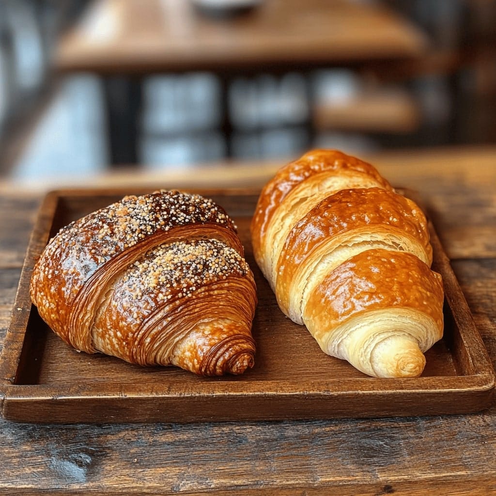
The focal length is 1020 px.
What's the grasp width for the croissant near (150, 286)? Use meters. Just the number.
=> 0.09
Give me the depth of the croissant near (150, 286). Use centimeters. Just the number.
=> 53
